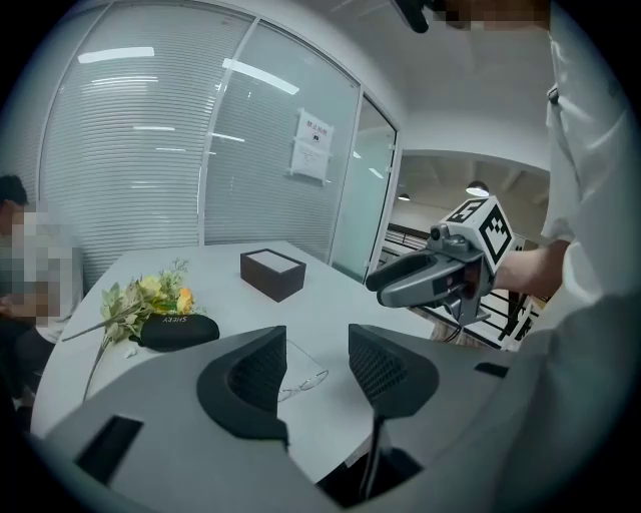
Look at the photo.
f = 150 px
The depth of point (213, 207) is 74.8 centimetres.
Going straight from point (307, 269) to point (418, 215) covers 417.5 centimetres.
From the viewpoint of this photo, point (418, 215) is 365.4 centimetres away.
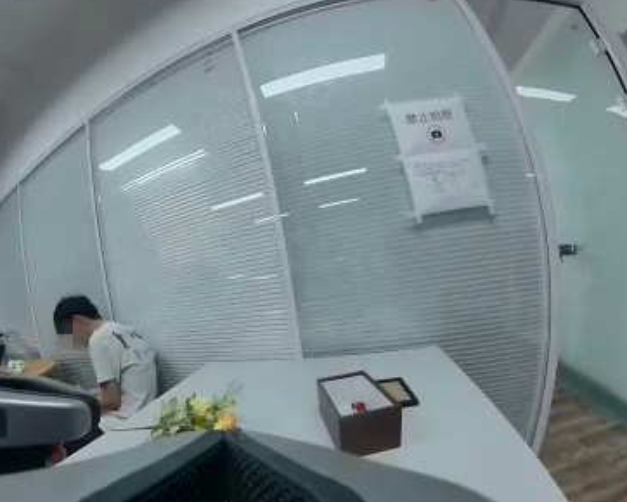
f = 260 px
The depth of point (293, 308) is 109.9 centimetres.
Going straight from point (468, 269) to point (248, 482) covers 119.2 centimetres.
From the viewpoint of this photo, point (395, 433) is 45.4 centimetres away.
